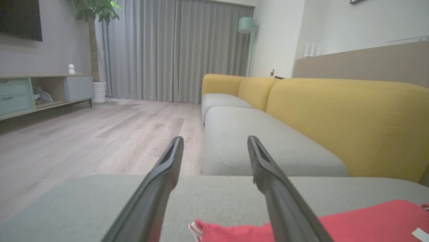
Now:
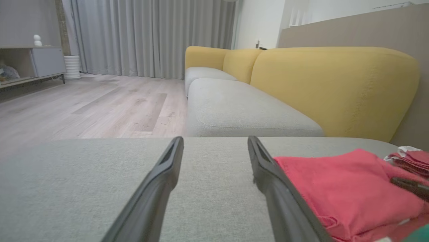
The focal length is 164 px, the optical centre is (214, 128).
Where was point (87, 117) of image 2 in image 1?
[110, 141]
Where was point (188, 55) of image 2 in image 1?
[205, 82]
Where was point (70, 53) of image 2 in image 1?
[98, 80]
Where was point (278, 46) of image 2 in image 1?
[293, 75]
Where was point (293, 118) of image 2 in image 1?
[314, 153]
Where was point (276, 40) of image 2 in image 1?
[291, 69]
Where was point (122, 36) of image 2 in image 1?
[145, 65]
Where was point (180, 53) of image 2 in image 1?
[198, 79]
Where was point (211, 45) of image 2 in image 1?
[227, 72]
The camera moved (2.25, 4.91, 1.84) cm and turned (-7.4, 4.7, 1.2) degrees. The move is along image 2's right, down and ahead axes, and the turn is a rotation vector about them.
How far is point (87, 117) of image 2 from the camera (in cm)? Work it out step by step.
Match in image 1: (110, 141)
Lens distortion: small
Corrected for the turn = (110, 141) rotated by (7.4, -4.7, -1.2) degrees = (90, 122)
Parallax in y = 122 - 117 = 5 px, too small to triangulate
Depth by eye: about 132.6 cm
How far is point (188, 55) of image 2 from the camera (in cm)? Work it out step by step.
Match in image 1: (205, 82)
Lens distortion: small
Corrected for the turn = (205, 82) rotated by (7.4, -4.7, -1.2) degrees = (189, 58)
Parallax in y = 58 - 55 = 3 px, too small to triangulate
Depth by eye: about 264.6 cm
